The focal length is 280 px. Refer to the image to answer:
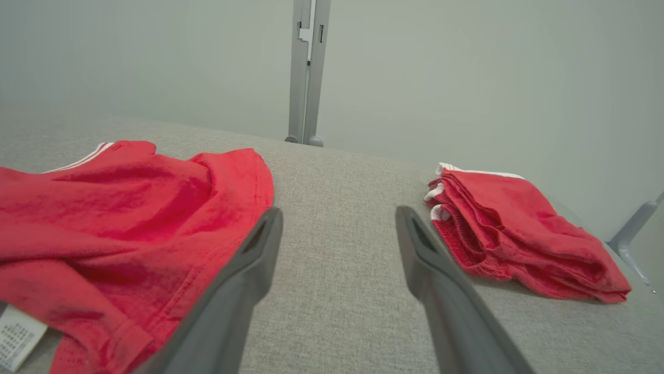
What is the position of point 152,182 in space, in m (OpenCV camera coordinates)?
(-0.140, -0.003, 0.218)

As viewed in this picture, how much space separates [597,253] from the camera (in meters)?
0.224

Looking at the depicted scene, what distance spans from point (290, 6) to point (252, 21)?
9.2 cm

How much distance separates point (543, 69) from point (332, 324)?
0.737 m

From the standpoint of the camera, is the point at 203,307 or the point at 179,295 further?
the point at 179,295

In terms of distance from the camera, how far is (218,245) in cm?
18.8

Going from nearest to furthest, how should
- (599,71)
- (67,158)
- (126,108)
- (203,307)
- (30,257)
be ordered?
(203,307) < (30,257) < (67,158) < (599,71) < (126,108)

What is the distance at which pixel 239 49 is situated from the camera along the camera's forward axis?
0.658m

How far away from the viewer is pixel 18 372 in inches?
5.45

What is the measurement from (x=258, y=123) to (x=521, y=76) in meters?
0.636

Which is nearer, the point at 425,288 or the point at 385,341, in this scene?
the point at 425,288

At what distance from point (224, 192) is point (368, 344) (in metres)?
0.161

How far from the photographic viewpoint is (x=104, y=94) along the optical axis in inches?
29.03

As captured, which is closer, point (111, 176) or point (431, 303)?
point (431, 303)

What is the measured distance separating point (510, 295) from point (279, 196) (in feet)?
0.740

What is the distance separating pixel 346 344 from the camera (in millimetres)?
179

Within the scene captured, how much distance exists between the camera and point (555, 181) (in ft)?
2.513

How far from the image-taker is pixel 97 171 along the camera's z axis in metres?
0.206

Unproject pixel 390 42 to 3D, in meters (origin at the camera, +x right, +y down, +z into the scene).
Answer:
(0.130, -0.318, 0.634)

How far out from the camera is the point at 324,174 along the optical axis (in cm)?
34.9

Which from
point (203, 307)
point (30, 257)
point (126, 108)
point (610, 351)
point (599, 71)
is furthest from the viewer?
point (126, 108)

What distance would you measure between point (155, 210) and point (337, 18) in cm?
57.9

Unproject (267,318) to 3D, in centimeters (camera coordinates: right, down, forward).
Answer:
(-4.2, 8.6, 18.4)
